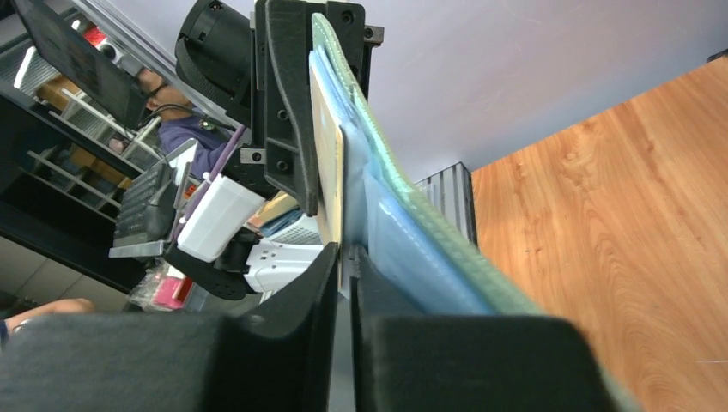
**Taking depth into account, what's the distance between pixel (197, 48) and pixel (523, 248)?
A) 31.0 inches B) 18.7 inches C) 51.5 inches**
B

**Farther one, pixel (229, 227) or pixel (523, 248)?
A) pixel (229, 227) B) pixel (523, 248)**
B

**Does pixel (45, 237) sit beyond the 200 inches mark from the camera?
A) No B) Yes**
A

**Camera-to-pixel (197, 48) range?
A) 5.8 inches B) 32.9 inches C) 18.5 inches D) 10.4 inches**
D

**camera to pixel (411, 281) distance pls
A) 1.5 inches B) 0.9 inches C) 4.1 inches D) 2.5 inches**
C

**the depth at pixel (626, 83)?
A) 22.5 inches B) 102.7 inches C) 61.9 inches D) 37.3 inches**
A

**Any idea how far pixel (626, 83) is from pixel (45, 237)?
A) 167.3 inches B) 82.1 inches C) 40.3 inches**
A

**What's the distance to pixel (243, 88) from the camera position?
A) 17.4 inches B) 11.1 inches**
B

